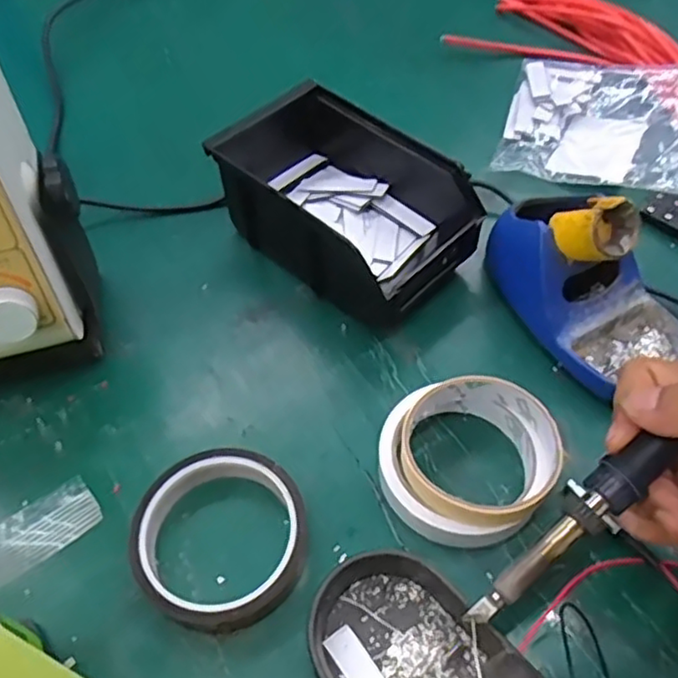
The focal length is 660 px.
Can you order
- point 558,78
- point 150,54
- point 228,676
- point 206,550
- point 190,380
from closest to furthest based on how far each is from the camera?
point 228,676
point 206,550
point 190,380
point 558,78
point 150,54

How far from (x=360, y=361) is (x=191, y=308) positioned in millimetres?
125

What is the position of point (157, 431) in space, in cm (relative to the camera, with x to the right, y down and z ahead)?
(-11.1, 5.7, 40.2)

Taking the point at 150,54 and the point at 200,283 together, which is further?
the point at 150,54

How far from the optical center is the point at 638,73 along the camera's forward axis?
54.5 cm

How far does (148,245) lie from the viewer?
0.485 meters

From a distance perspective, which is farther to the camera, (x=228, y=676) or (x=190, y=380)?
(x=190, y=380)

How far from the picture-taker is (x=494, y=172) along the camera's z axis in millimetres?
520

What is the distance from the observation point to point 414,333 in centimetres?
43.8

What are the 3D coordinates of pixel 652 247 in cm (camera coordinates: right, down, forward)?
(22.6, -6.6, 47.3)

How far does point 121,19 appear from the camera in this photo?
26.51 inches

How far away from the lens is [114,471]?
1.268 ft

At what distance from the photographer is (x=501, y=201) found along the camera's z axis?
1.646 feet

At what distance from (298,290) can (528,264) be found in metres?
0.159

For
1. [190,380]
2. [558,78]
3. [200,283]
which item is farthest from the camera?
[558,78]

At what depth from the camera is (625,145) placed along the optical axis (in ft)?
1.683

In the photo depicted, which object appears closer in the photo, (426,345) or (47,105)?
(426,345)

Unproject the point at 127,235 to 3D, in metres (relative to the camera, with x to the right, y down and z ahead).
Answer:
(-0.158, -0.077, 0.488)

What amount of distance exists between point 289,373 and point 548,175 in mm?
261

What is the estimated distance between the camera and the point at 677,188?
1.576 ft

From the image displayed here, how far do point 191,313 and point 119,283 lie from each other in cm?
5.8

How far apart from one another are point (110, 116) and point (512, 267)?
39.0 centimetres

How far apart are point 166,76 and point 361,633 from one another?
0.529 m
